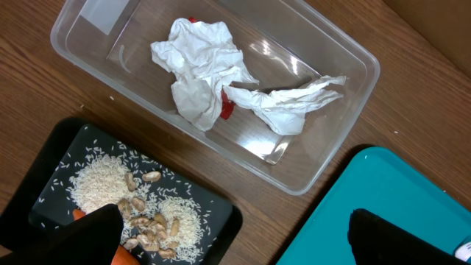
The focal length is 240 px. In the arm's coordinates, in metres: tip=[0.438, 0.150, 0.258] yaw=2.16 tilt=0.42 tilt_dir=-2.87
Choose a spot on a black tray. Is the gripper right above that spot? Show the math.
Black tray: pixel (49, 216)
Going straight down, the gripper lands at: (212, 148)
Offset right in the image ≈ -0.226 m
Offset up in the image ≈ -0.098 m
Image right, in the arm's axes = (cos(yaw), sin(yaw)) = (cos(2.16), sin(2.16)) = (-0.556, 0.831)
Image up, in the arm's axes = (-sin(yaw), cos(yaw)) = (-0.831, -0.556)
Move = offset right * image right + offset up * image up = -0.226 * (-0.556, 0.831) + (-0.098) * (-0.831, -0.556) = (0.207, -0.133) m
New position = tip + move = (0.438, 0.150) + (0.207, -0.133) = (0.645, 0.017) m
Length of the move = sqrt(0.207^2 + (-0.133)^2) = 0.246 m
Lined up (within 0.02 m)? 0.246 >= 0.02, so no
